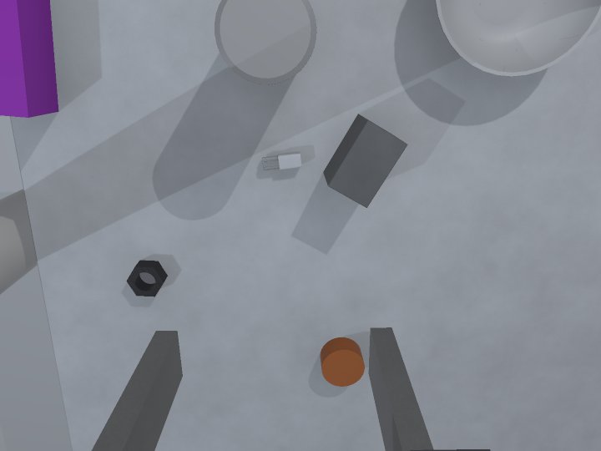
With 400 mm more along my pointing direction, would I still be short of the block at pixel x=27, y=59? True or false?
False
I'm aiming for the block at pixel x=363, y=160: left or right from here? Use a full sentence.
To bring the tool in line with the block at pixel x=363, y=160, nudge it right.
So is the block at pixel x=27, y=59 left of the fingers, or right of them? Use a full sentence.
Relative to the end effector, the block at pixel x=27, y=59 falls on the left.
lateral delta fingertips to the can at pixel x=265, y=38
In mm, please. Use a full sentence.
The left/right displacement of the can at pixel x=265, y=38 relative to the tool tip is 14 mm to the left.
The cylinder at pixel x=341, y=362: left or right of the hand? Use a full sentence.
To line up with the cylinder at pixel x=341, y=362, the gripper must shift right.
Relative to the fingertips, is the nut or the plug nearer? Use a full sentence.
When the nut and the plug are compared by distance to the fingertips, the closer is the plug.
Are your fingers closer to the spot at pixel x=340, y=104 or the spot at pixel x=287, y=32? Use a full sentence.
Between the spot at pixel x=340, y=104 and the spot at pixel x=287, y=32, the closer to the fingers is the spot at pixel x=287, y=32.
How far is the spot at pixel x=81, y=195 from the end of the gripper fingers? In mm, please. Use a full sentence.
The spot at pixel x=81, y=195 sits 370 mm from the gripper's fingertips.
